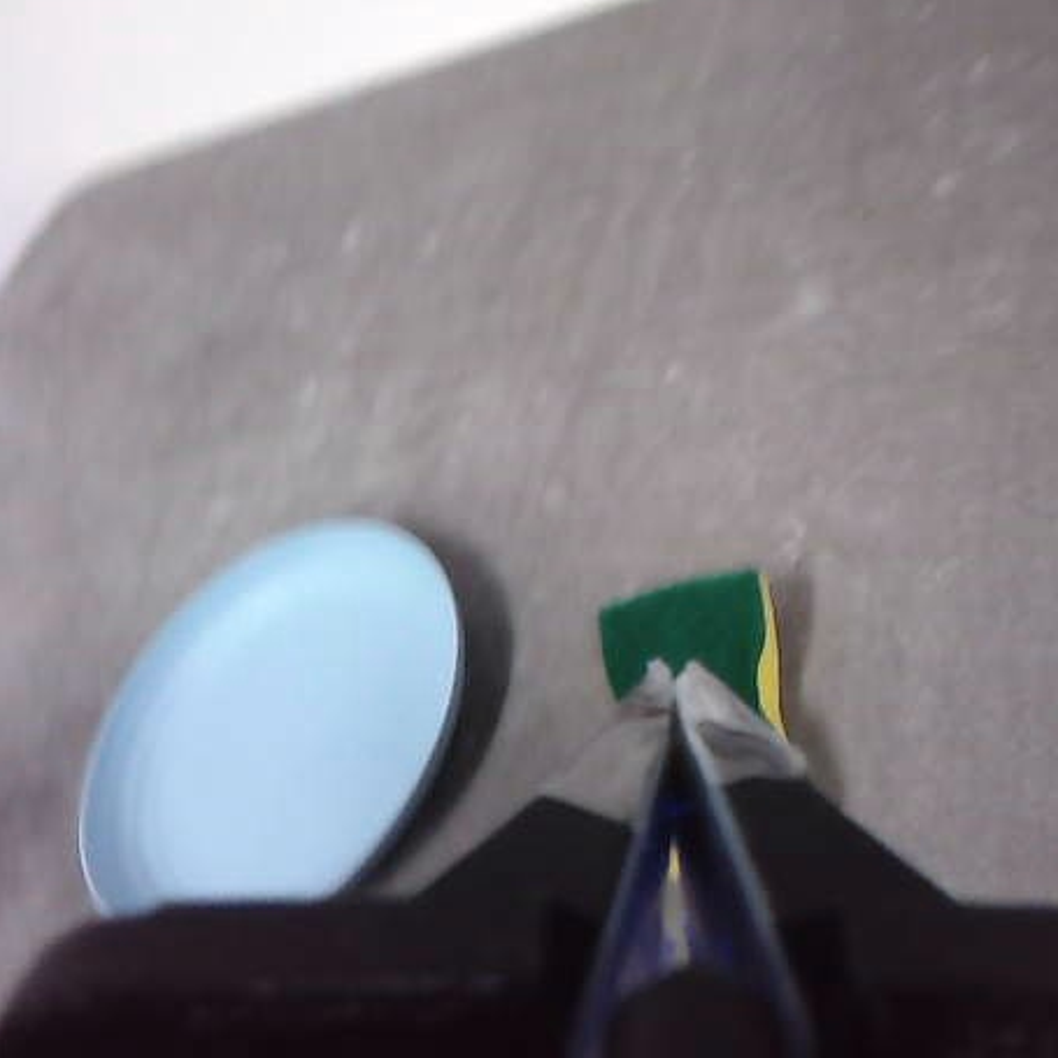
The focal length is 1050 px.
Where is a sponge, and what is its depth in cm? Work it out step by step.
Position in the image: (717, 617)
Edges: (605, 665), (777, 651)
Apparent size = √((777 − 605)² + (665 − 651)²) = 173 px
Actual size ≈ 6.5 cm
Distance from the camera = focal length × actual size / apparent size = 1050 × 6.5 / 173 = 39.5 cm
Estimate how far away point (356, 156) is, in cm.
79.2
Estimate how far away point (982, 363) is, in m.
0.444
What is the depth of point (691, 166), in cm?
60.6
